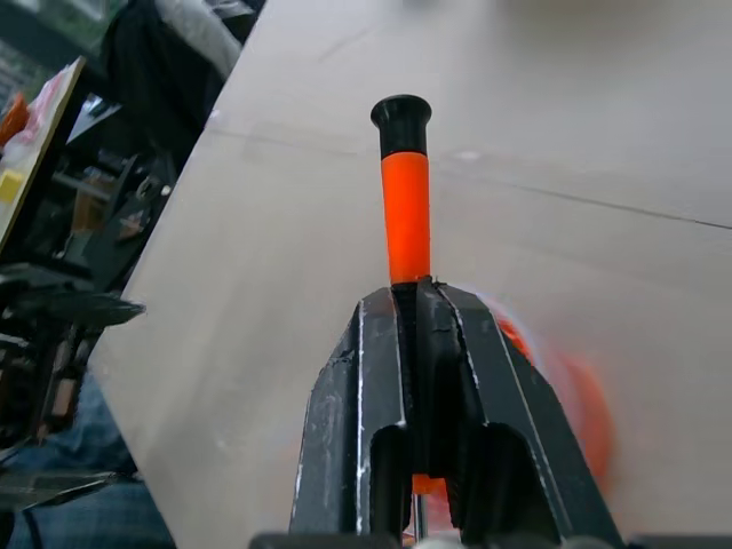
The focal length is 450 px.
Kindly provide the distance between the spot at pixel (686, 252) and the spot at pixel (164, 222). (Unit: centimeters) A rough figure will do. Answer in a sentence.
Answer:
Between the spot at pixel (686, 252) and the spot at pixel (164, 222), the distance is 60cm.
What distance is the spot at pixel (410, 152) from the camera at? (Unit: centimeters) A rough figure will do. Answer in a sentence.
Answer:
The distance between the lens and the spot at pixel (410, 152) is 10cm.
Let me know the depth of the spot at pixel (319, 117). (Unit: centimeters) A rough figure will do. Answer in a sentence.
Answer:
From the viewpoint of this photo, the spot at pixel (319, 117) is 45cm away.
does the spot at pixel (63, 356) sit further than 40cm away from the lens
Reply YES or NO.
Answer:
NO
